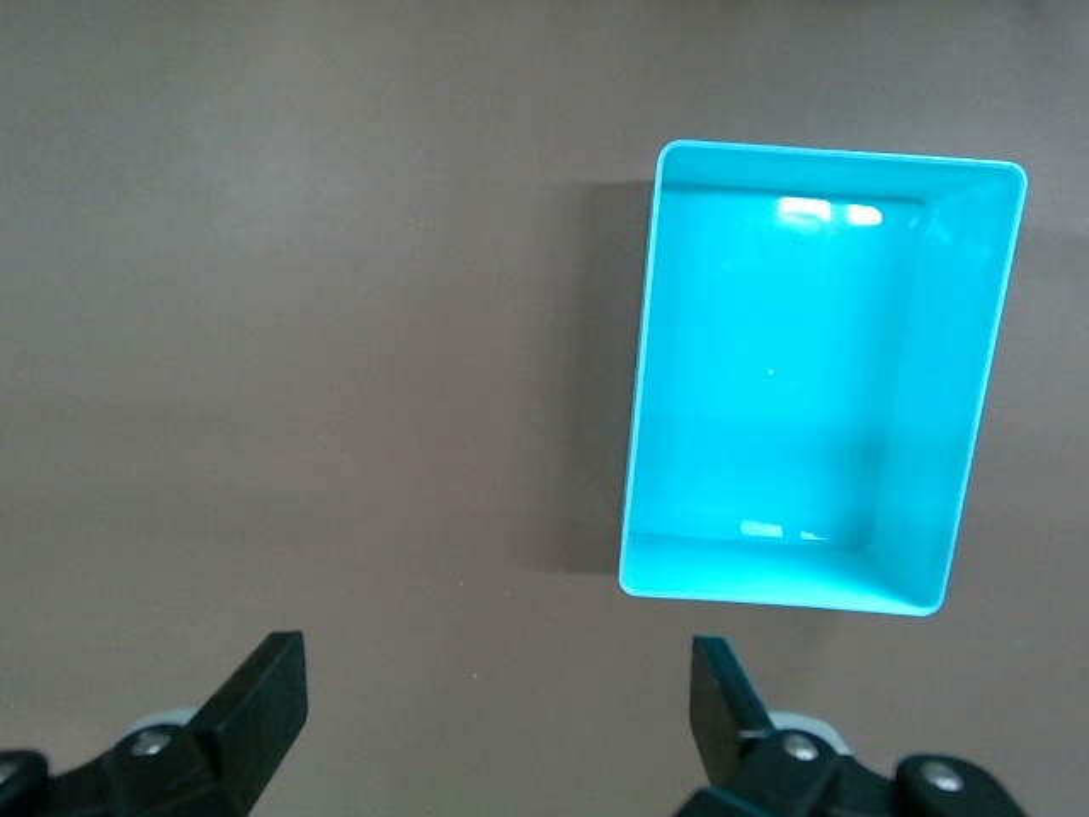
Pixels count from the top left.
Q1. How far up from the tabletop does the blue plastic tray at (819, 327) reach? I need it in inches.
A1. 3.9

